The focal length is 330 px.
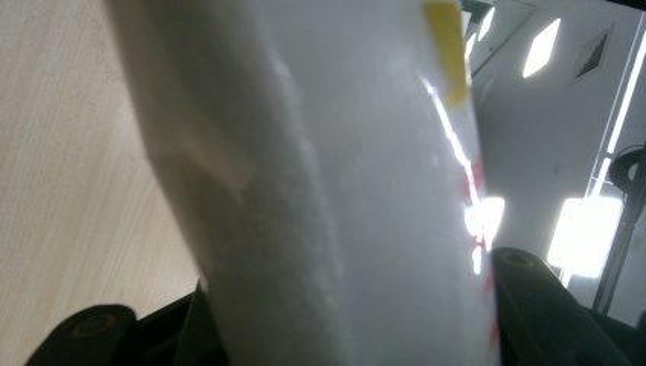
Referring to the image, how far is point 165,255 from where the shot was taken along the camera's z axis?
1.053 feet

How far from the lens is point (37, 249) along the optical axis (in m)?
0.18

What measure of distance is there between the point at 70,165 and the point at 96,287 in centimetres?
10.2

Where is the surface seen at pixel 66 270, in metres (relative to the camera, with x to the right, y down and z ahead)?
(-0.159, 0.055, 0.204)

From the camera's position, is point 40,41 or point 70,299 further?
point 70,299

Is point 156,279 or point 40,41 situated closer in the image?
point 40,41

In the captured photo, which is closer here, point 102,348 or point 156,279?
point 102,348

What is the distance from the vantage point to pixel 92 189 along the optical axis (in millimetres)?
204

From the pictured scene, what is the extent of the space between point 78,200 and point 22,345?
8.8cm

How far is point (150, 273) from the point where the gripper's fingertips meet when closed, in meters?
0.26

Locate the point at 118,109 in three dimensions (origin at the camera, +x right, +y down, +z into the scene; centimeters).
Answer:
(-12.7, -4.6, 20.4)

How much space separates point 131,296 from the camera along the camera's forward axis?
0.28 meters

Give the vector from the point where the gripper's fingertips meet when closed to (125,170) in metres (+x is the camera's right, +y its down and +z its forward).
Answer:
(-0.145, -0.015, 0.116)

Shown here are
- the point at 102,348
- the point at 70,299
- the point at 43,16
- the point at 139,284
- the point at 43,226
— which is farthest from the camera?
the point at 139,284

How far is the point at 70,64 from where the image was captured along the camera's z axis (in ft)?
0.54

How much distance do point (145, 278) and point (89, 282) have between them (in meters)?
0.07

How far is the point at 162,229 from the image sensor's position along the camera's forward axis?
0.30 meters

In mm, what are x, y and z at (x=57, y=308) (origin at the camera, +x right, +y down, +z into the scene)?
(-166, 79, 206)

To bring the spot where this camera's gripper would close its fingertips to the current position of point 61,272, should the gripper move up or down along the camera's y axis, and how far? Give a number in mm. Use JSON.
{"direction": "down", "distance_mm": 48}

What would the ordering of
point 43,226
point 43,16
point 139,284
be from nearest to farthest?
1. point 43,16
2. point 43,226
3. point 139,284

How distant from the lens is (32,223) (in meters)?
0.17

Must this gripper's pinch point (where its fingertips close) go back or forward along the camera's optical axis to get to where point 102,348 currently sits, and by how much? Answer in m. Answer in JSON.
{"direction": "back", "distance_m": 0.055}

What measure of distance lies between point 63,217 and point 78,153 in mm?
38

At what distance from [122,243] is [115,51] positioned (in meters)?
0.14

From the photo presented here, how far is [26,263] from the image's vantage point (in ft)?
0.58

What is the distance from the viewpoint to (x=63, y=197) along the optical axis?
0.18 metres
